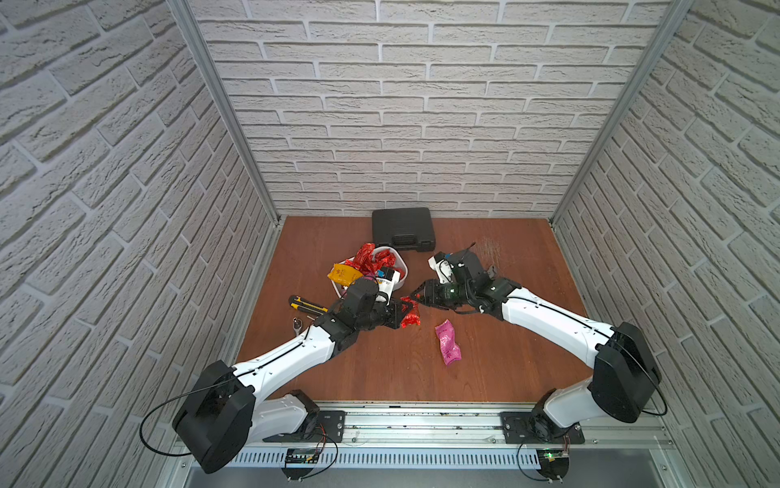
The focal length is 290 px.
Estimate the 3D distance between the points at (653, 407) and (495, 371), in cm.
41.6
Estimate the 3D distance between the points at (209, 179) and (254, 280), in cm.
40.3
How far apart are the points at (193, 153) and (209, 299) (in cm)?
40.4
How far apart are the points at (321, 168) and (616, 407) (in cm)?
104.3
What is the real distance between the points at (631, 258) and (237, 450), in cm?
104.4
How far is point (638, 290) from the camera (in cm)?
83.4
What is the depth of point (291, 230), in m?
1.198
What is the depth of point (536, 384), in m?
0.830
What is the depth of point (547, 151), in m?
1.038
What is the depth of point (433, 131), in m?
0.977
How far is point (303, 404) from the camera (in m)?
0.652
